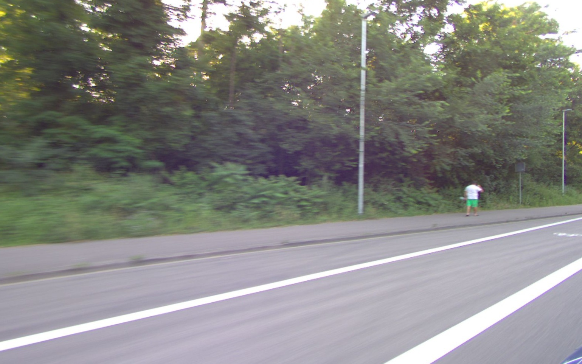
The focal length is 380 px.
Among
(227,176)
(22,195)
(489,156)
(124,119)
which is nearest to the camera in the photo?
(22,195)

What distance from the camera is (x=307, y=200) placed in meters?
15.3

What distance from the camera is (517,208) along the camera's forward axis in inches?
936

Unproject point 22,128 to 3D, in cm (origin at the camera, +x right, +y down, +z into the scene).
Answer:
(-1463, -278, 1945)

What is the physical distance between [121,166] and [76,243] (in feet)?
22.9

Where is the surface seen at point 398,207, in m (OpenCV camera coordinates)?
(5.14, 1.21, 18.52)

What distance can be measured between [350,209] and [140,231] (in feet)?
30.7

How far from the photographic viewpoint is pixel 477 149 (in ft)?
76.2

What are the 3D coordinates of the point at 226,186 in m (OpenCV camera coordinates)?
(-2.39, 0.15, 13.62)

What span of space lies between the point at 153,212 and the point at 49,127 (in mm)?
9447

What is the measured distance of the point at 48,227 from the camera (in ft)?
28.9

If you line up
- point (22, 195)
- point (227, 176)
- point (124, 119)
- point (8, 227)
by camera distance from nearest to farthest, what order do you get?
point (8, 227), point (22, 195), point (124, 119), point (227, 176)

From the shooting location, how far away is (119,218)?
10308 millimetres

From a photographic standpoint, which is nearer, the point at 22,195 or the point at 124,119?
the point at 22,195

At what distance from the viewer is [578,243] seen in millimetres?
10571

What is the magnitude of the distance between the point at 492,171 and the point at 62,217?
2700cm

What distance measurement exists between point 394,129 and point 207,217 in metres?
10.3

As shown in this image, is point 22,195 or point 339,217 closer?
point 22,195

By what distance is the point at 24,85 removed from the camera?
16538 mm

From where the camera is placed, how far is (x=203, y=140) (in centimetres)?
1502

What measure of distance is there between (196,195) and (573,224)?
15095 millimetres

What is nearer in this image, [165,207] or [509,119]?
[165,207]

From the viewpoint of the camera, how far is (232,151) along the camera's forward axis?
15.5 metres
